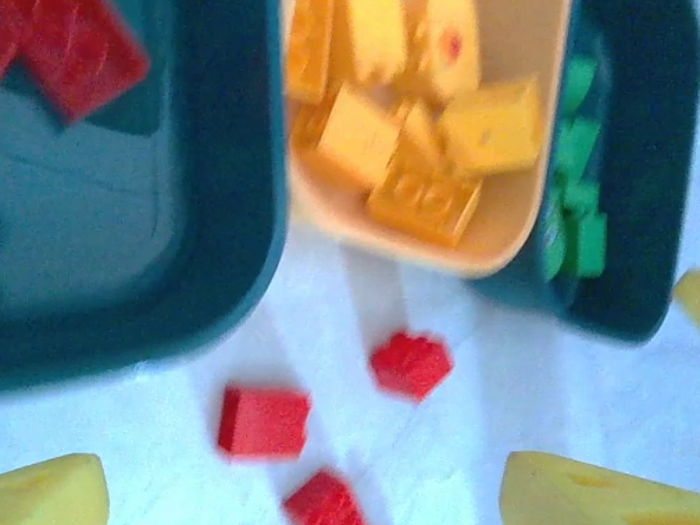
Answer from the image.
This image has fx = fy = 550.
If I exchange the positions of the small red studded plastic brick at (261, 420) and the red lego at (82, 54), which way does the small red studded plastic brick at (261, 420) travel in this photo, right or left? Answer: left
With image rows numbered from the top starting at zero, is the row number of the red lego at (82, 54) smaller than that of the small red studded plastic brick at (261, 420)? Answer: yes
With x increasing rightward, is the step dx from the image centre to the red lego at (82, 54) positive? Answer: no
